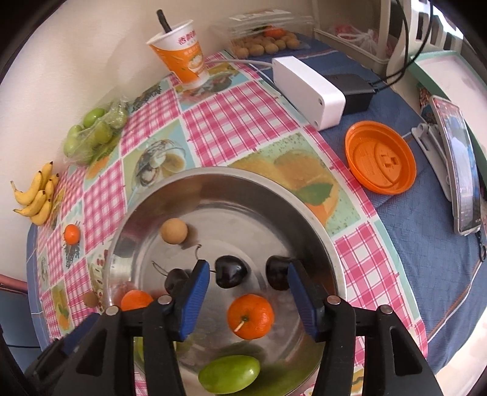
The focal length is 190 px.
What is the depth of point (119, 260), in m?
0.168
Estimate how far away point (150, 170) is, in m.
0.223
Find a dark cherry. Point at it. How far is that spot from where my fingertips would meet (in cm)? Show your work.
Where the fingertips would meet: pixel (248, 265), depth ≈ 12.9 cm
Dark cherry: pixel (230, 270), depth ≈ 14.1 cm
Ahead = object depth - fingertip depth = 14.1 - 12.9 = 1.2 cm
Right of the fingertips ≈ -1.4 cm
Down from the fingertips ≈ 0.7 cm
Straight-line distance = √(ahead² + right² + down²) = √(1.2² + (-1.4)² + 0.7²) = 2.0 cm
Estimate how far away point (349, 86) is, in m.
0.153
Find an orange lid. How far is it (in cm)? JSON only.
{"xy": [381, 160], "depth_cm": 15.4}
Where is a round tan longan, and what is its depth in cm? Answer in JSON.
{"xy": [173, 230], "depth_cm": 16.5}
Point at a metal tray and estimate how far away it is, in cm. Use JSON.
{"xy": [236, 212], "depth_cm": 17.3}
